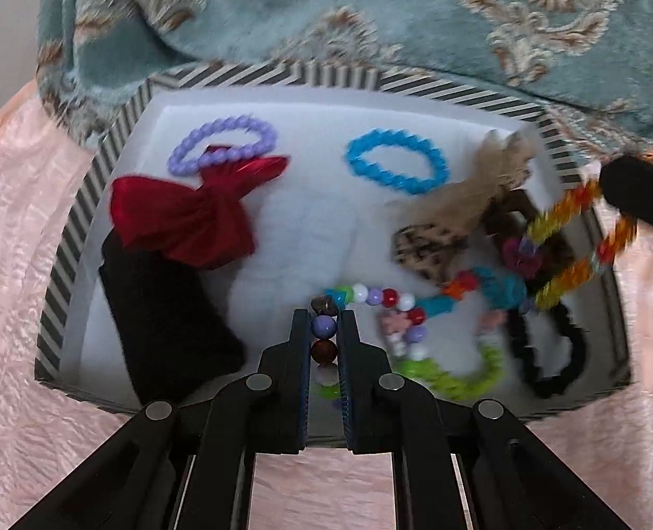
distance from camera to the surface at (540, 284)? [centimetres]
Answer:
The camera is separated from the surface at (540, 284) by 16.3 centimeters.
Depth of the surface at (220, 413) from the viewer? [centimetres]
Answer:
The z-distance from the camera to the surface at (220, 413) is 6.8 centimeters.
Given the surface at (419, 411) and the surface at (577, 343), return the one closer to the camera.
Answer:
Of the surface at (577, 343) and the surface at (419, 411), the one nearer the lens is the surface at (419, 411).
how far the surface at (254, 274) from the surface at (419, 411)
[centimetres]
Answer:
As the crow flies, the surface at (254, 274) to the surface at (419, 411) is 9.0 centimeters.
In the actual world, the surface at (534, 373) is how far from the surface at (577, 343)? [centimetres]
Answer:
The distance separating the surface at (534, 373) and the surface at (577, 343) is roughly 3.5 centimeters.
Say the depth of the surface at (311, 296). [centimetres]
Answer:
In camera coordinates, the surface at (311, 296) has a depth of 13.4 centimeters.
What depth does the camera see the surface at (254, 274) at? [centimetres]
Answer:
The surface at (254, 274) sits 13.5 centimeters from the camera.
